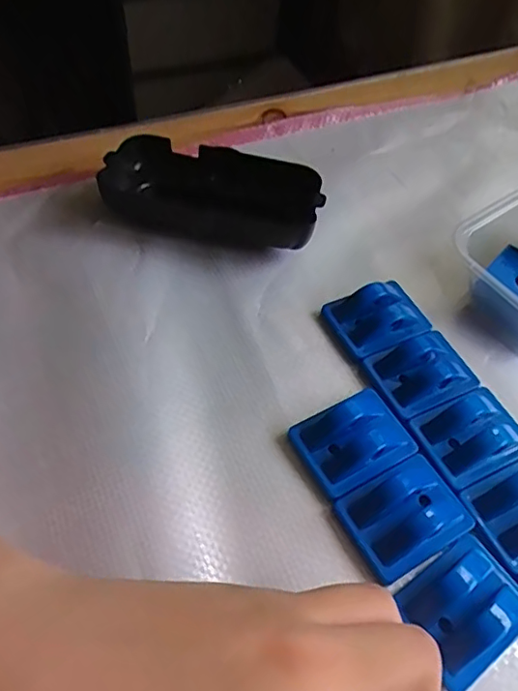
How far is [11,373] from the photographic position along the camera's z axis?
24.3 cm

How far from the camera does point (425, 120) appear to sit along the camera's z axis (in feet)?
1.26

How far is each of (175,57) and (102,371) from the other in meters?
1.09

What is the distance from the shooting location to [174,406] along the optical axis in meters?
0.23

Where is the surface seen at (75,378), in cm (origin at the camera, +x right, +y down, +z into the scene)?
(-7.9, 1.4, 23.9)

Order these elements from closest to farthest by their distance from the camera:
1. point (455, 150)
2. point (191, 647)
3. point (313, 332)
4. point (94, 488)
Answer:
point (191, 647) → point (94, 488) → point (313, 332) → point (455, 150)

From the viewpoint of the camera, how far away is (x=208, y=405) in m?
0.24

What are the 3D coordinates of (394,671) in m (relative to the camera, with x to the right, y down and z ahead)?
(0.034, 0.082, 0.140)

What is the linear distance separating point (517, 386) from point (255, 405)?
0.12 metres

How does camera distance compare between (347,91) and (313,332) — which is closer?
(313,332)

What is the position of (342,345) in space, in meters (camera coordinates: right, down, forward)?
(0.040, 0.000, 0.262)

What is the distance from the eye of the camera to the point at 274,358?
0.26 m

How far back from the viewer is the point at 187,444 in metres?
0.22

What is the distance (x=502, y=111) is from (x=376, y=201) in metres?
0.16

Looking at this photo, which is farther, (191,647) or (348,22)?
(348,22)

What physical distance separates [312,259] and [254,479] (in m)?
0.12

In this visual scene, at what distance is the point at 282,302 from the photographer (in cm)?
27.3

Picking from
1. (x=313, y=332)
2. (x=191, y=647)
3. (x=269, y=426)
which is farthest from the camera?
(x=313, y=332)

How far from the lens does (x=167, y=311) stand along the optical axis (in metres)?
0.27

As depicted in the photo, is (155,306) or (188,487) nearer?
(188,487)

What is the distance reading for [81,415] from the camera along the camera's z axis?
231 mm

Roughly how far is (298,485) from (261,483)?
0.01 meters

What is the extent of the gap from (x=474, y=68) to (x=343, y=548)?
1.298 ft
